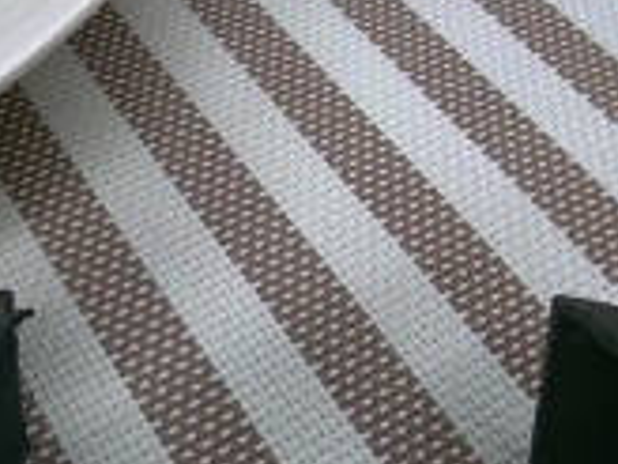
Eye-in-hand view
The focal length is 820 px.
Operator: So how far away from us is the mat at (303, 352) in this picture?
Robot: 11.2 cm
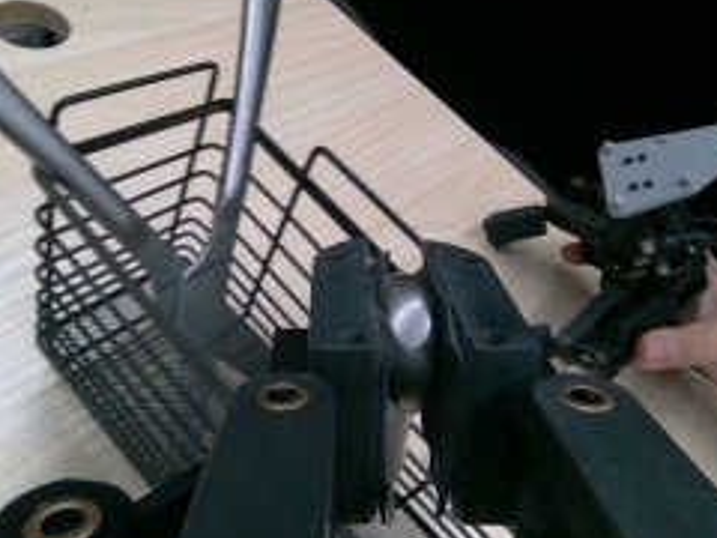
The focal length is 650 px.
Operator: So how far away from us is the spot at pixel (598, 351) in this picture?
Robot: 35.1 cm
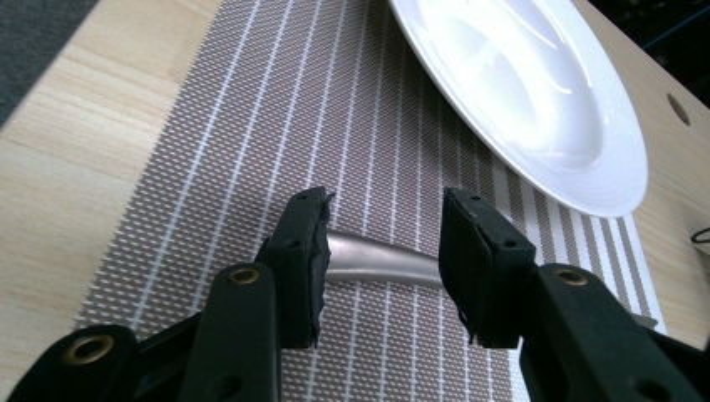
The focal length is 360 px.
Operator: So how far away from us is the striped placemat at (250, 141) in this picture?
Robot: 12.9 cm
